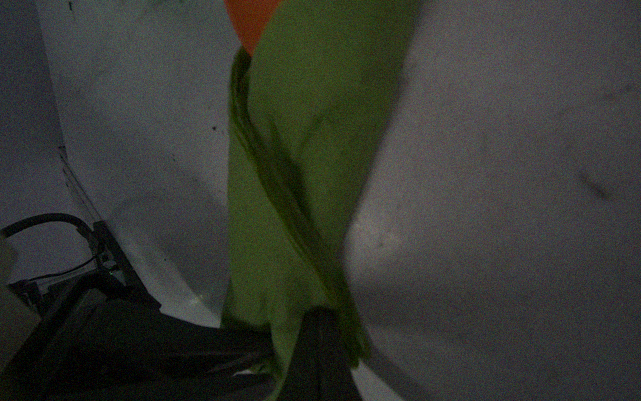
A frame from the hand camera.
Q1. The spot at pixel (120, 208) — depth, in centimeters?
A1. 25.3 centimeters

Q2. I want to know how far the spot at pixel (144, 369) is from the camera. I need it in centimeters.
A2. 10.5 centimeters

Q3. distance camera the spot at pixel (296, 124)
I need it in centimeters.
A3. 6.4 centimeters

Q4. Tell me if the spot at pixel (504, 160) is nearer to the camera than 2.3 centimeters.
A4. no

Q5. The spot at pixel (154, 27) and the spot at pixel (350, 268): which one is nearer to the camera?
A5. the spot at pixel (350, 268)

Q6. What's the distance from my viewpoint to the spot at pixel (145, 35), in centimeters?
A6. 13.8 centimeters

